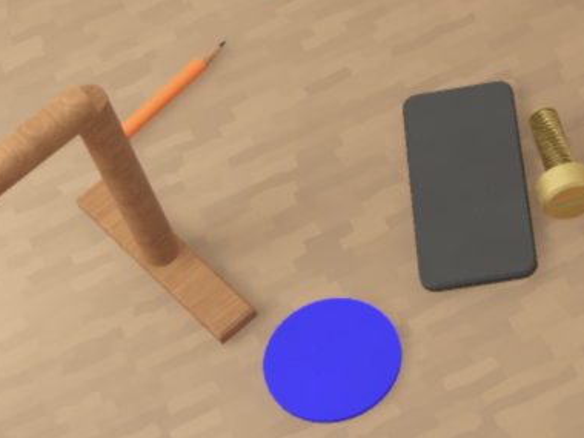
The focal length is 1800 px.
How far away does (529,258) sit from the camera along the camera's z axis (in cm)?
112.8

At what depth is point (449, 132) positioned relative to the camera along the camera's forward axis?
3.926 feet

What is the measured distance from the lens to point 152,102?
1.26 meters

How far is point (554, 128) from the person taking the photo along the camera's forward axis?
45.54 inches

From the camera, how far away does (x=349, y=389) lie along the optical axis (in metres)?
1.11

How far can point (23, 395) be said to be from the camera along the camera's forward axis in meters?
1.16

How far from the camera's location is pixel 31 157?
103.7 cm

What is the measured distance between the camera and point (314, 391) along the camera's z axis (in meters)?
1.11

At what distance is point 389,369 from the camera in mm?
1110
